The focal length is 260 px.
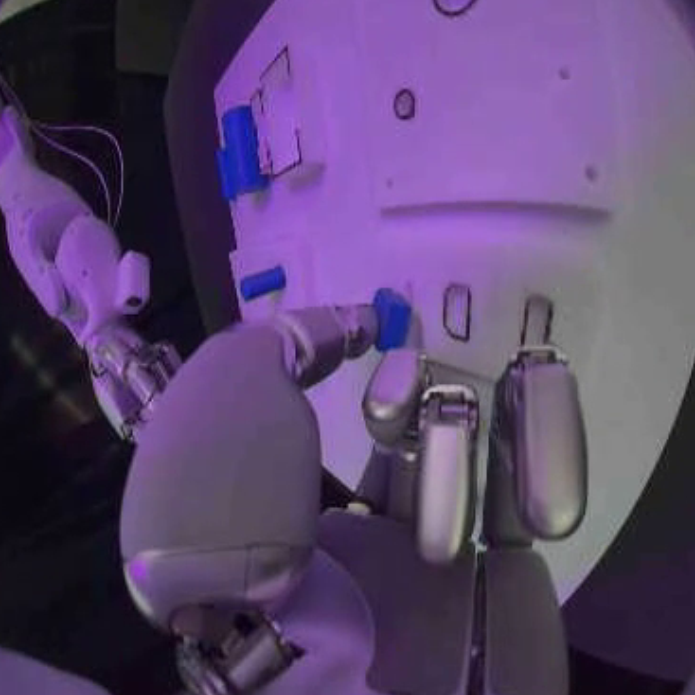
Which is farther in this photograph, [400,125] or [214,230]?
[214,230]

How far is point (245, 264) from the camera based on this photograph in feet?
0.82

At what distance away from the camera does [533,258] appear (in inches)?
3.60

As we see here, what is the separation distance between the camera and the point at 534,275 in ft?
0.30

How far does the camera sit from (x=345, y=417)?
212 mm

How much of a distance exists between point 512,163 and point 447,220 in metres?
0.04

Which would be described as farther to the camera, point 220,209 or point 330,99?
point 220,209

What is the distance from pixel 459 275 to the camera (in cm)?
11.6

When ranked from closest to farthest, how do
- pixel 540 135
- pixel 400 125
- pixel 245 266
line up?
pixel 540 135, pixel 400 125, pixel 245 266

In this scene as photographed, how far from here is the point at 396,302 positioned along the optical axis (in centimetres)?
13.4

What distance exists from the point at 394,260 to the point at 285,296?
0.356 ft

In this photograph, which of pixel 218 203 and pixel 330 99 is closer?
pixel 330 99

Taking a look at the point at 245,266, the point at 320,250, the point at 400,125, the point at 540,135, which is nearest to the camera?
the point at 540,135

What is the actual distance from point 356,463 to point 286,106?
22.9 centimetres

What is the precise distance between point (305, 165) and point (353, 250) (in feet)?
0.17

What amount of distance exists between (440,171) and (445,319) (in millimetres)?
57

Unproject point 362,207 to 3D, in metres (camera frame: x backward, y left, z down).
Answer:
(-0.144, -0.009, -0.065)

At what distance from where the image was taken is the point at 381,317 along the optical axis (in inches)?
5.31

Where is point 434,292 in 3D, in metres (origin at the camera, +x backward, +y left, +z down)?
(-0.127, -0.044, -0.022)

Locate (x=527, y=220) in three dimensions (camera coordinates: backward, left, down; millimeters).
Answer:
(-90, -75, -43)

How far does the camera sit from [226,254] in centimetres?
28.5

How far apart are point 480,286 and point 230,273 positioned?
0.887ft

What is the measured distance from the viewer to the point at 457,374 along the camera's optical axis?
5.12 inches
